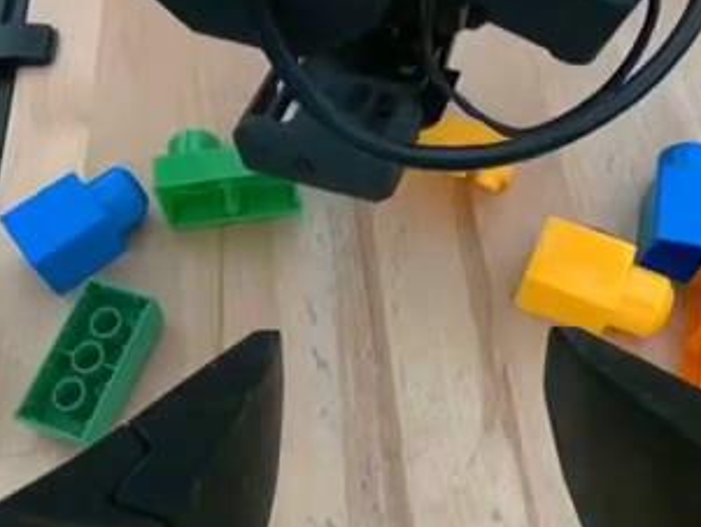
> What distance is the spot at pixel (175, 218) from the camera at? Roughly is fine.
347 mm
> How far into the scene is the spot at pixel (576, 283), counting from the camera? Roughly is fine.
300 mm
> Tell me the distance from the camera to the spot at pixel (296, 197). Roughly is fine.
345 mm
> Need depth of the spot at pixel (161, 420) from the camera. Roughly is fine.
75 mm
